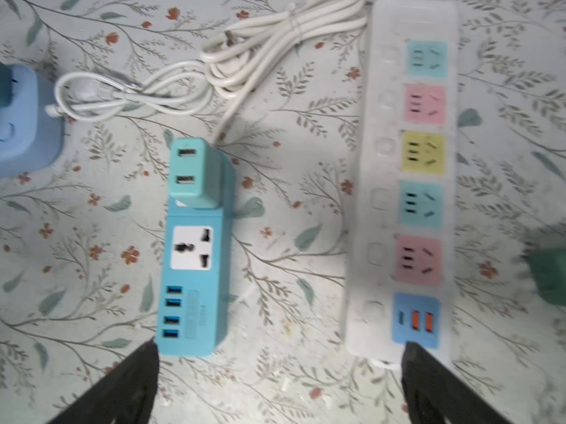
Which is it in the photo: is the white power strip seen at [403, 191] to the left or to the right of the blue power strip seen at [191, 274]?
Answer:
right
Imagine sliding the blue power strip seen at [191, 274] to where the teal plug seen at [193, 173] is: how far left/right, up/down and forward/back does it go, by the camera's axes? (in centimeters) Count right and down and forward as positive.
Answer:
+1.3, -7.2, -3.4
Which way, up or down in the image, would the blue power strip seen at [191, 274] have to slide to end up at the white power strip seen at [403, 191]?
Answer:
up
